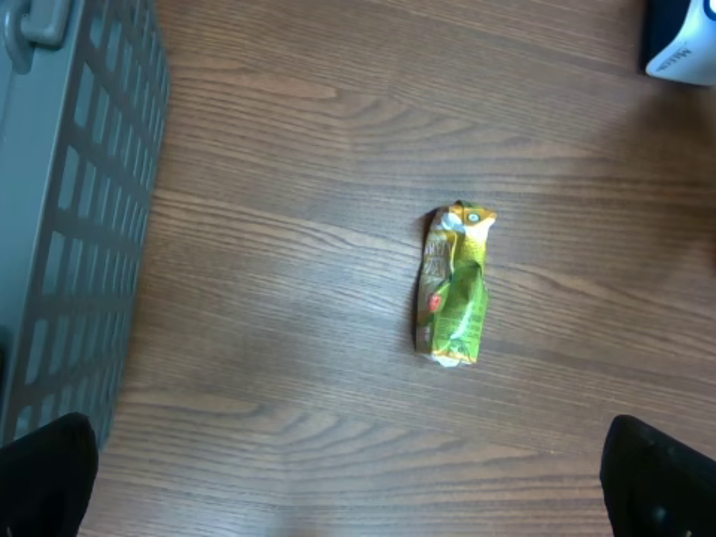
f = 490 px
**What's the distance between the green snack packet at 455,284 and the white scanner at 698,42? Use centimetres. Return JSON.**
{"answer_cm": 30.6}

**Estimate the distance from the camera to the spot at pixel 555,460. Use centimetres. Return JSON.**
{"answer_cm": 44.1}

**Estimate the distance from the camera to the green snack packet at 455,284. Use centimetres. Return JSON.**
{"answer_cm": 39.5}

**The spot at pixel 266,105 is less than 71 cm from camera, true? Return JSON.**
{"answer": true}

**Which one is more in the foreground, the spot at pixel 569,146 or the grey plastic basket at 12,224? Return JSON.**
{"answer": "grey plastic basket at 12,224"}

